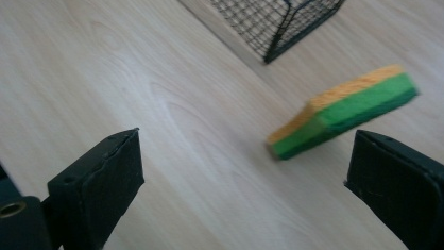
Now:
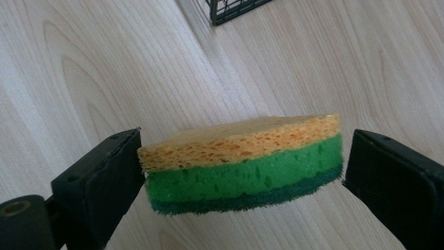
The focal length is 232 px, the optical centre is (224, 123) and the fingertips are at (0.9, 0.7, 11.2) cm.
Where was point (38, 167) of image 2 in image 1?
[166, 193]
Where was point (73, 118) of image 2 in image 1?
[186, 146]
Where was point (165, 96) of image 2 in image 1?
[248, 115]
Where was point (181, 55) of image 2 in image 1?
[250, 87]
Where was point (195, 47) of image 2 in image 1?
[258, 79]
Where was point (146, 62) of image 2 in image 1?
[228, 95]
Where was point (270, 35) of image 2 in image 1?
[303, 64]
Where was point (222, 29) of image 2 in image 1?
[271, 66]
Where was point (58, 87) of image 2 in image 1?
[170, 126]
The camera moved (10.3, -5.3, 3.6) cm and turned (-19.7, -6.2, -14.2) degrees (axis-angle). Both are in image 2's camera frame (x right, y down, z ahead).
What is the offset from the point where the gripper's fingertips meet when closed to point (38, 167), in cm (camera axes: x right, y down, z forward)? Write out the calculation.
Match in image 1: (166, 193)
Lens distortion: small
Corrected for the turn = (166, 193) rotated by (19.7, 6.2, 14.2) degrees = (189, 99)
Parallax in x = 189 - 38 = 151 px
Pixels from centre = 189 - 224 = -35 px
Depth = (focal length × move right - pixels from centre × move ahead) / parallax = (232 × 10.3 - (-35) × 3.6) / 151 = (2389.6 - (-126)) / 151 = 2515.6 / 151 = 16.7 cm
Right of the camera ≈ -13.6 cm
Down from the camera ≈ 3.2 cm
Offset = (right, down, depth) - fingertips = (-13.6, 3.2, 16.7) - (0.9, 0.7, 11.2) = (-14.5, 2.5, 5.5) cm
Between the fingers? no
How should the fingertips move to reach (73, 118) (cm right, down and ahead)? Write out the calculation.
Match in image 1: (186, 146)
Lens distortion: small
Corrected for the turn = (186, 146) rotated by (19.7, 6.2, 14.2) degrees = (216, 59)
Parallax in x = 216 - 73 = 143 px
Pixels from centre = 216 - 224 = -8 px
Depth = (focal length × move right - pixels from centre × move ahead) / parallax = (232 × 10.3 - (-8) × 3.6) / 143 = (2389.6 - (-28.8)) / 143 = 2418.4 / 143 = 16.9 cm
Right of the camera = (x - centre x) × depth / focal length = (73 - 224) × 16.9 / 232 = -11.0 cm
Down from the camera = (y - centre y) × depth / focal length = (118 - 123) × 16.9 / 232 = -0.4 cm
Offset = (right, down, depth) - fingertips = (-11.0, -0.4, 16.9) - (0.9, 0.7, 11.2) = (-11.9, -1.1, 5.7) cm
Between the fingers? no
